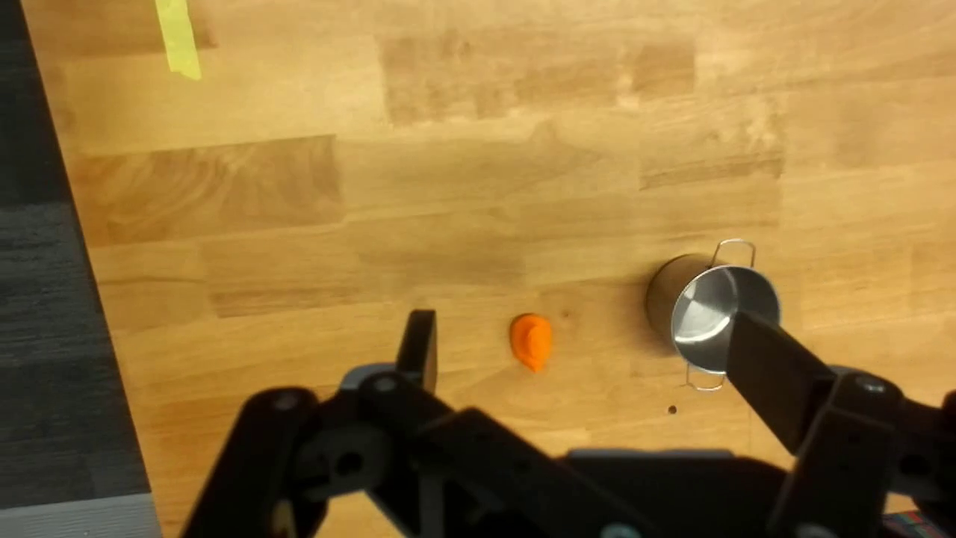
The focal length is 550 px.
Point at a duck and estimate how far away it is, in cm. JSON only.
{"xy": [532, 341], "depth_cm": 50.4}
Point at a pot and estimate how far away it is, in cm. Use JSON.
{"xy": [709, 313], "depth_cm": 52.2}
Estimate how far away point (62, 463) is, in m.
1.46
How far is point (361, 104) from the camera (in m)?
0.47
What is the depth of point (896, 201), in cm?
51.3
